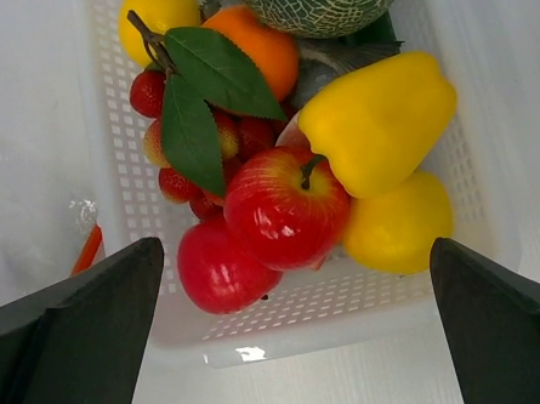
Estimate how much forward motion is left before the fingertips draw level with the yellow pepper at (380,117).
approximately 11.9 cm

Give the distance from the end effector fingertips to the red fruit at (223,279).
approximately 19.4 cm

Does the yellow pepper at (380,117) lie left or right of the jaws?
right

Measure how far the white tray at (345,303) is from the gripper's fingertips.
approximately 17.8 cm

Fingertips: closer than 5.9 cm to the red apple at (288,204)?
no

